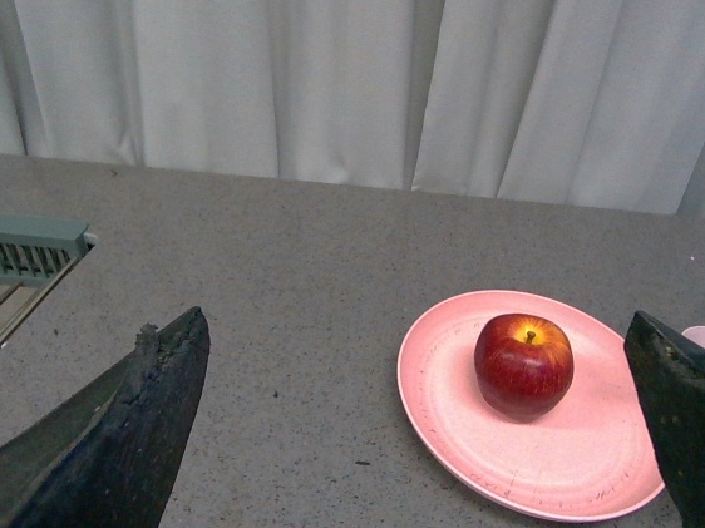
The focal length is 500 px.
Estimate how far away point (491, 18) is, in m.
0.60
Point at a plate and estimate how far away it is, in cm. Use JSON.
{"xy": [581, 464], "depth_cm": 37.9}
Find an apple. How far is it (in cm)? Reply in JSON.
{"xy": [522, 353], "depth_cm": 38.2}
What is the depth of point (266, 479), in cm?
36.3
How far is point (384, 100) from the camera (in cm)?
67.6
